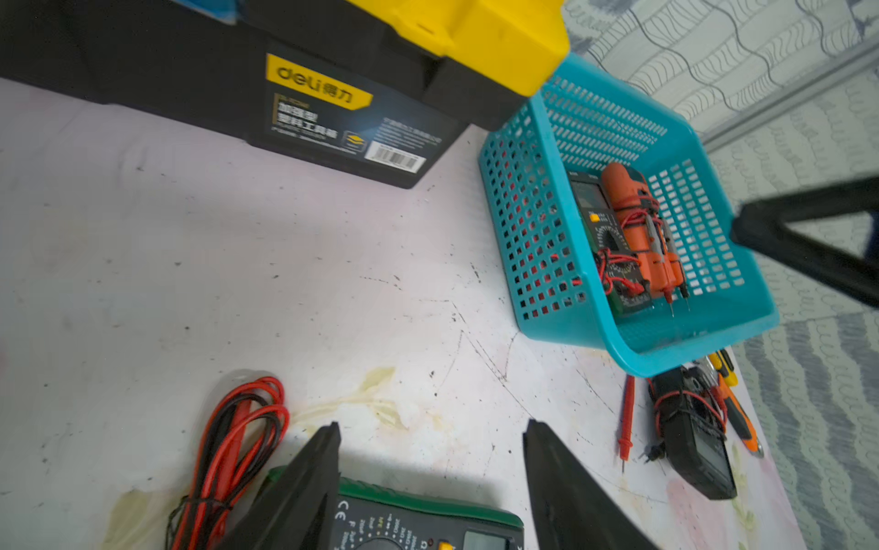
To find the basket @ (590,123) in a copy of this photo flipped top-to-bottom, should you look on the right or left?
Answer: Right.
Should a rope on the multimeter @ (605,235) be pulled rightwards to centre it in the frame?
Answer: No.
